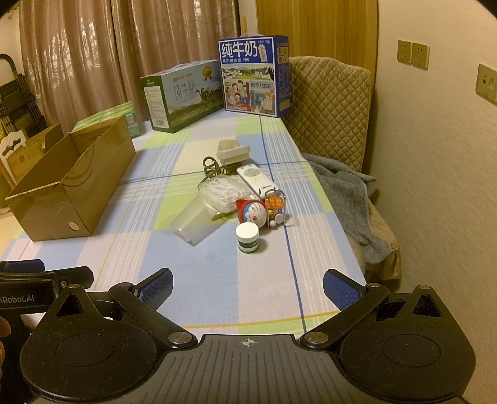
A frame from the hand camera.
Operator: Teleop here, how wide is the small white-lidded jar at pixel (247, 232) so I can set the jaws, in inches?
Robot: It measures about 1.1 inches.
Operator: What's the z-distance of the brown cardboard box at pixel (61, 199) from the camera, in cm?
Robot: The camera is 31.2 centimetres from the brown cardboard box at pixel (61, 199).
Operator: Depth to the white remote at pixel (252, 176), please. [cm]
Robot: The depth is 44.9 centimetres.
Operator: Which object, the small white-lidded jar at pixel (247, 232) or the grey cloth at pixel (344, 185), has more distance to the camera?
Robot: I think the grey cloth.
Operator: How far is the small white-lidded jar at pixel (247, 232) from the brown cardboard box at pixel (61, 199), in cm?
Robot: About 33.3 centimetres, straight-line.
